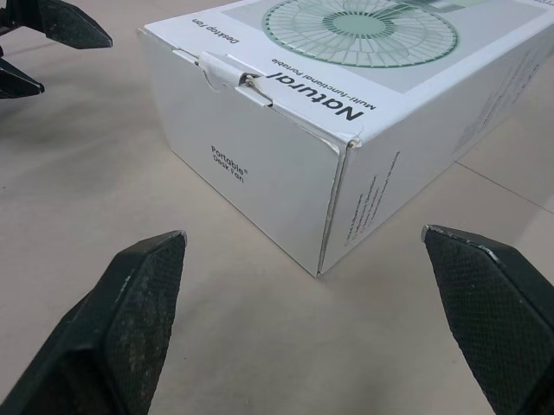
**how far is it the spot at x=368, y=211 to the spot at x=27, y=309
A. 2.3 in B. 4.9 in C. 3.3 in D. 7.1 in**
D.

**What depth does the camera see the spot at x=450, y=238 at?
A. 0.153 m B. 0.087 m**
B.

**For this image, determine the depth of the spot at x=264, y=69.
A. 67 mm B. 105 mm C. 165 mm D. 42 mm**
C.

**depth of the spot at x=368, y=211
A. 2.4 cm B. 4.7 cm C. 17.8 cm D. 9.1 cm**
C.

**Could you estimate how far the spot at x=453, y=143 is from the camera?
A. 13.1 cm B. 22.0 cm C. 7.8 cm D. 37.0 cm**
B.

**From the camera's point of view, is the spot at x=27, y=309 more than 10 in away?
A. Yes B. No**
B.

